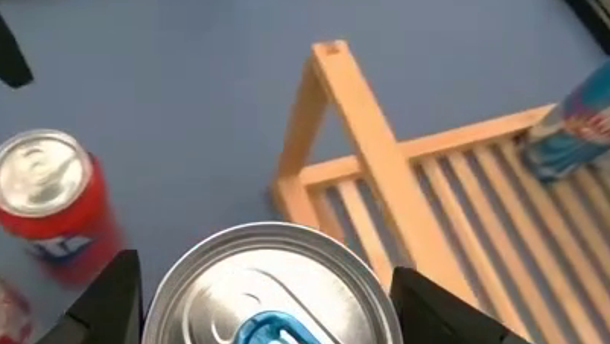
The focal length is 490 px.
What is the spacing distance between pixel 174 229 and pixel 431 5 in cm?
36.4

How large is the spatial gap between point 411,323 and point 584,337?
378 millimetres

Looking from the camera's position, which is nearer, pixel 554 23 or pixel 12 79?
pixel 12 79

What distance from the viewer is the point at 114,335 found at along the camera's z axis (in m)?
0.064

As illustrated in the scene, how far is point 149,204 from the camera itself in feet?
1.254

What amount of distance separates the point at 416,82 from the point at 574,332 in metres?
0.253

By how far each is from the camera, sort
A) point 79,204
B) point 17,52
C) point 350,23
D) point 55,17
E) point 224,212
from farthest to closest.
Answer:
1. point 350,23
2. point 55,17
3. point 224,212
4. point 79,204
5. point 17,52

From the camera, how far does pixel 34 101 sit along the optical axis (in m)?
0.403

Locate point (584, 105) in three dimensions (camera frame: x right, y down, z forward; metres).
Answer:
(0.205, -0.048, 0.397)

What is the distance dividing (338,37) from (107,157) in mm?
255

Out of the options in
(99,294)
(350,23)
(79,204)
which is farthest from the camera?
(350,23)

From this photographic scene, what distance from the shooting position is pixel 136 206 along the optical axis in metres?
0.379

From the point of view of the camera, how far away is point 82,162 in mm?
260

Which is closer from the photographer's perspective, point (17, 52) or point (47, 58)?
point (17, 52)

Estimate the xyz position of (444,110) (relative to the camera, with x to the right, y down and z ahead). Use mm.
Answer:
(128, -56, 486)

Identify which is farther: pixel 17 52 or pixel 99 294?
pixel 17 52

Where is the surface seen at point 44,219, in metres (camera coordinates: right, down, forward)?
(-0.138, 0.025, 0.245)

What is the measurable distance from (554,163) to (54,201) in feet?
1.286

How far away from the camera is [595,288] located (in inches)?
16.66

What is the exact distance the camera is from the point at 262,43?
48.3cm

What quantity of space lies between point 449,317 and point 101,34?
0.452 meters

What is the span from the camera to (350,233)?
0.405 metres

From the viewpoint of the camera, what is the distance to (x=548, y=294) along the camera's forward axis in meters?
0.416
